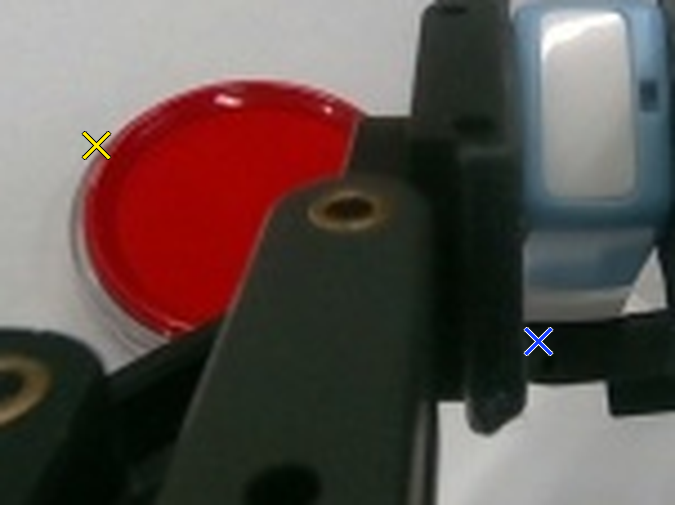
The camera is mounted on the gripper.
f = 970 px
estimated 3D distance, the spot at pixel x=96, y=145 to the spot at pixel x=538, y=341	16.2 cm
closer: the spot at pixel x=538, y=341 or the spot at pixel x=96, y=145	the spot at pixel x=538, y=341
